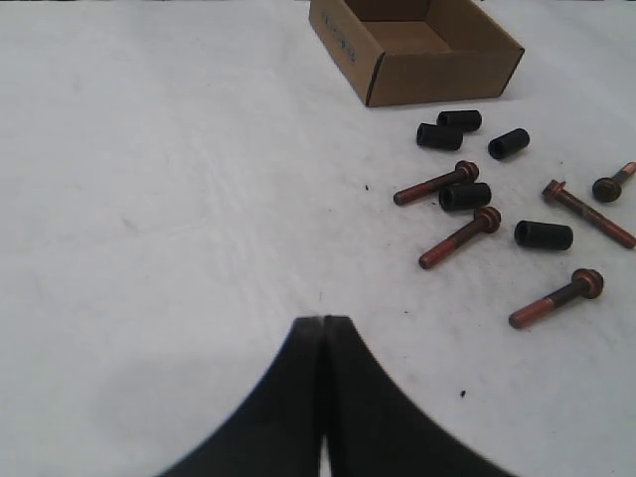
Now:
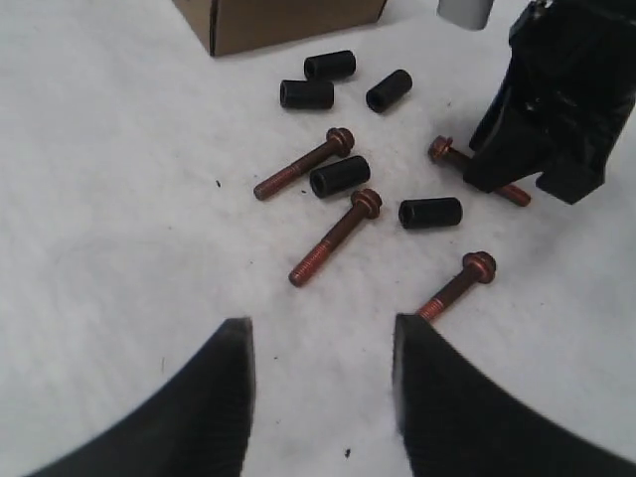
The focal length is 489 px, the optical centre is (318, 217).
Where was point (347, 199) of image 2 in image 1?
[469, 215]
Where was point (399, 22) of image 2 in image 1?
[518, 99]
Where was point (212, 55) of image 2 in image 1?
[366, 105]
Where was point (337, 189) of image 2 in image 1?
[461, 206]
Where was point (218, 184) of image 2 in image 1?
[366, 188]
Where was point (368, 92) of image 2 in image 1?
[491, 142]
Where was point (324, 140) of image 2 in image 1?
[453, 170]
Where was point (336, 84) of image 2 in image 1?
[463, 134]
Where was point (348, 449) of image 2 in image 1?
[463, 391]
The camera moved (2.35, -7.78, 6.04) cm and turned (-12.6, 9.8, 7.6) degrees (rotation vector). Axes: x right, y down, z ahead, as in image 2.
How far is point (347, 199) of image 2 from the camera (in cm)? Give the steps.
Same point in image 1: (469, 215)
Lens distortion: small
With the camera's turn undone = (469, 215) rotated by (12.6, -9.8, -7.6) degrees = (375, 93)
Disparity in y = 93 - 199 = -106 px
Pixels from centre = 93 - 217 = -124 px
Depth = (focal length * move down - pixels from centre * move ahead) / disparity = (489 * (-7.78) - (-124) * 6.04) / (-106) = (-3804.42 - (-748.96)) / (-106) = -3055.46 / (-106) = 28.8 cm
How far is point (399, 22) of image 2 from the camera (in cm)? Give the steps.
Same point in image 1: (518, 99)
Lens distortion: small
With the camera's turn undone = (518, 99) rotated by (12.6, -9.8, -7.6) degrees = (414, -35)
Disparity in y = -35 - 22 = -57 px
Pixels from centre = -35 - 217 = -252 px
Depth = (focal length * move down - pixels from centre * move ahead) / disparity = (489 * (-7.78) - (-252) * 6.04) / (-57) = (-3804.42 - (-1522.08)) / (-57) = -2282.34 / (-57) = 40.0 cm
